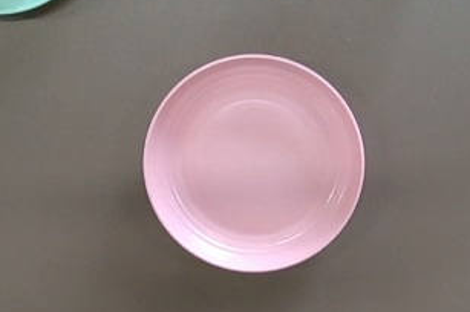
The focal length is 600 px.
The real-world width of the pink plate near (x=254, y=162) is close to 196 mm.
